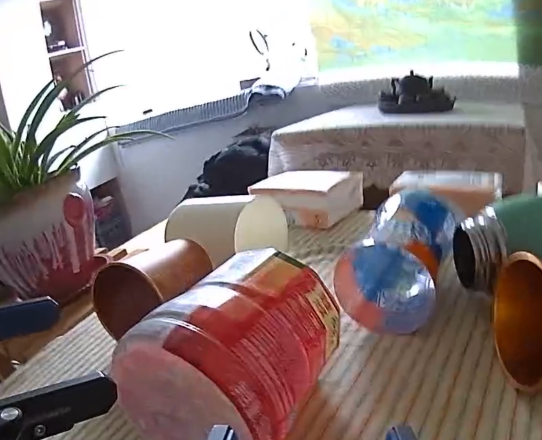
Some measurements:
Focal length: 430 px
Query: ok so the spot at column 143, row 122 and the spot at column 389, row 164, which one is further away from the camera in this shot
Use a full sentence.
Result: Seen from the camera, of the spot at column 143, row 122 and the spot at column 389, row 164 the further one is the spot at column 143, row 122.
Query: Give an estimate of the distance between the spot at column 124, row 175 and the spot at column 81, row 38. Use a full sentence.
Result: The straight-line distance between the spot at column 124, row 175 and the spot at column 81, row 38 is 3.3 ft.
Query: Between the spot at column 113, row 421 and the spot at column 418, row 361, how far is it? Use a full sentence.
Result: The direct distance between the spot at column 418, row 361 and the spot at column 113, row 421 works out to 0.6 ft.
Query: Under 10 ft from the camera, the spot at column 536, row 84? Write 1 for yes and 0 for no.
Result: 1
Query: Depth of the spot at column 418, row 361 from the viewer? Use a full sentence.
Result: Measured from the camera, the spot at column 418, row 361 is 0.8 ft away.
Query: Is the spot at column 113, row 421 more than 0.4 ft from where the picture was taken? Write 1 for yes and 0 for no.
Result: 1
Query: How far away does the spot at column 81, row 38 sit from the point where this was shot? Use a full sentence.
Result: The spot at column 81, row 38 has a depth from the camera of 8.0 ft.
